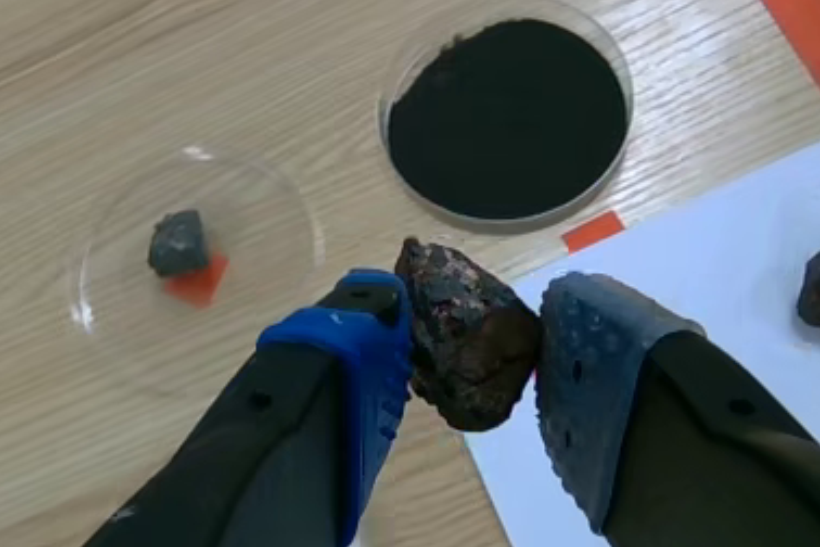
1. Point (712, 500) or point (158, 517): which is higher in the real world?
point (158, 517)
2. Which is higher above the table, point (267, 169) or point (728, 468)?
point (728, 468)
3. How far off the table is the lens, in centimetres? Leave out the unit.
27.4
